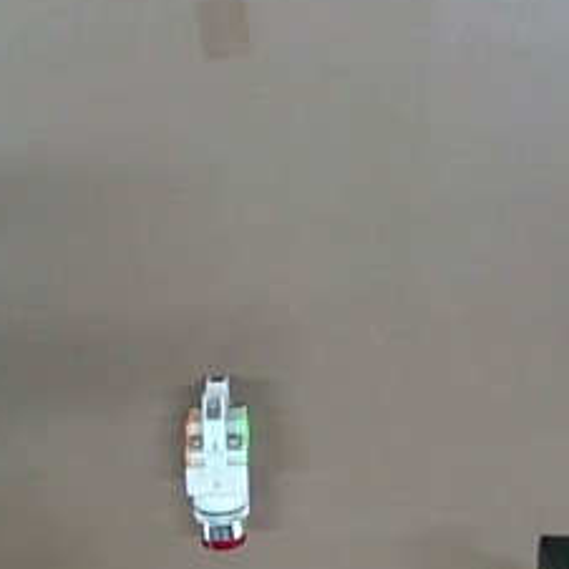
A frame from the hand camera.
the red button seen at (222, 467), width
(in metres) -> 0.032
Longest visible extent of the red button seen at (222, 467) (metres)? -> 0.085
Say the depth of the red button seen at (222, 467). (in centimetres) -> 47.3
